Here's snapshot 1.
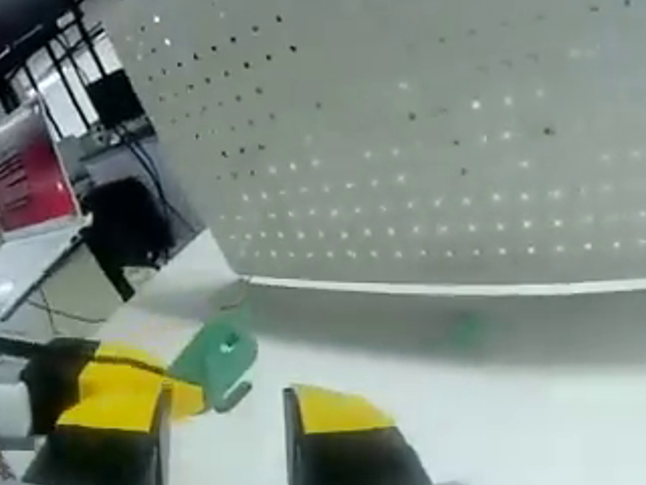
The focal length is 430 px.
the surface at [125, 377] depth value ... 0.143 m
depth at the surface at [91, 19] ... 4.117 m
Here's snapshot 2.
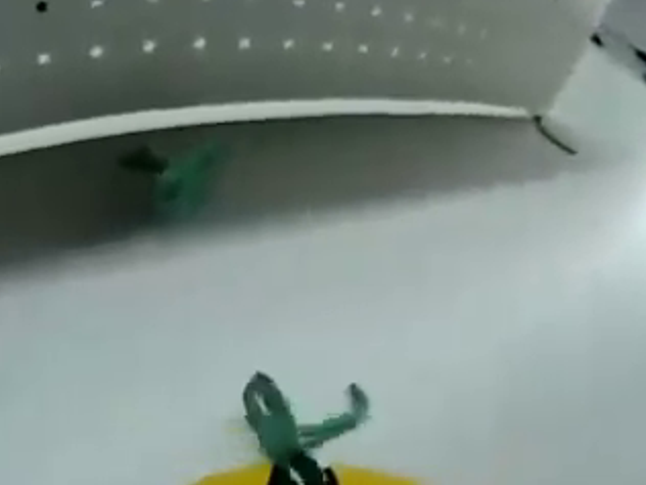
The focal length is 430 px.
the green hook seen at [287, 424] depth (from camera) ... 0.132 m
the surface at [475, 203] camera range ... 0.255 m
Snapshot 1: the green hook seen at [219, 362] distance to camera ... 0.158 m
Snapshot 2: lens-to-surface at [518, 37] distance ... 0.300 m
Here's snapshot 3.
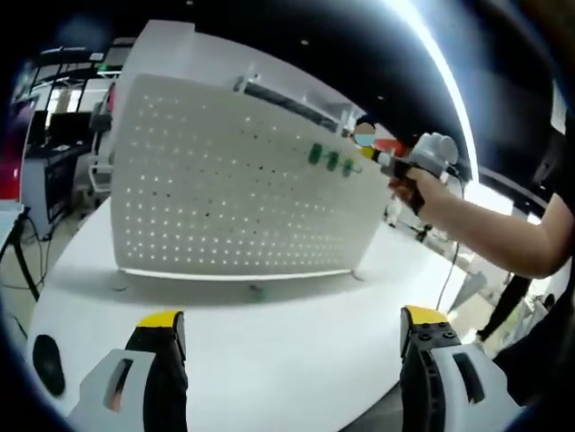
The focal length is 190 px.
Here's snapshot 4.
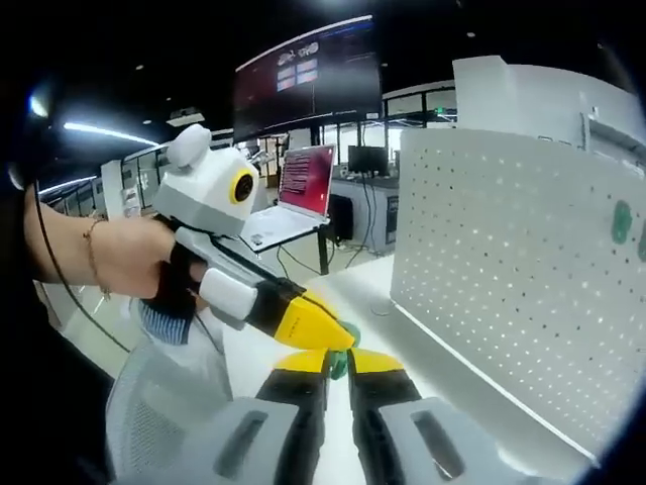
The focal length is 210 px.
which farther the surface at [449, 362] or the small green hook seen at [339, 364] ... the surface at [449, 362]
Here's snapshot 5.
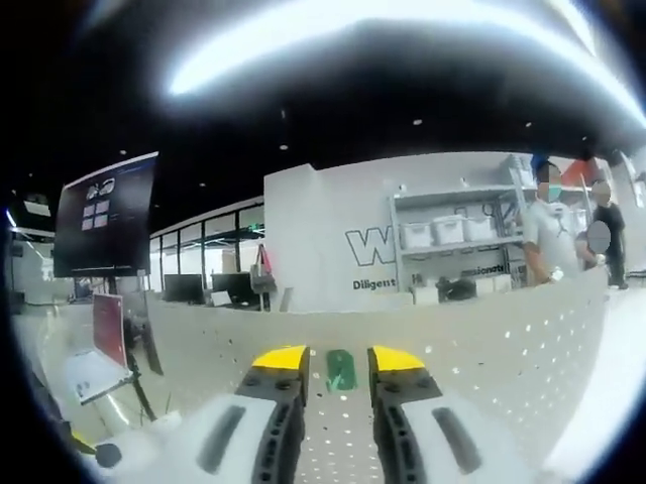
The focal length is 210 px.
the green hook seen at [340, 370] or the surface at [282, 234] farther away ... the surface at [282, 234]
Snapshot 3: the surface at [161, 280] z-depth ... 0.320 m
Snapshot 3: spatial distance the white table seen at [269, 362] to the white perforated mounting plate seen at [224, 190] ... 0.303 m
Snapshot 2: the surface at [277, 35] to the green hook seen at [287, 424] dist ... 0.189 m
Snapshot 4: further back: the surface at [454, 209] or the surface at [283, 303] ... the surface at [454, 209]
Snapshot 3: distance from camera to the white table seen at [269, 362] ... 0.243 m
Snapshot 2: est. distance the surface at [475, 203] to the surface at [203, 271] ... 0.169 m
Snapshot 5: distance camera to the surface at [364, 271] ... 2.627 m
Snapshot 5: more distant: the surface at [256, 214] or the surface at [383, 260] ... the surface at [256, 214]
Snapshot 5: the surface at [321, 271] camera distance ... 2.683 m
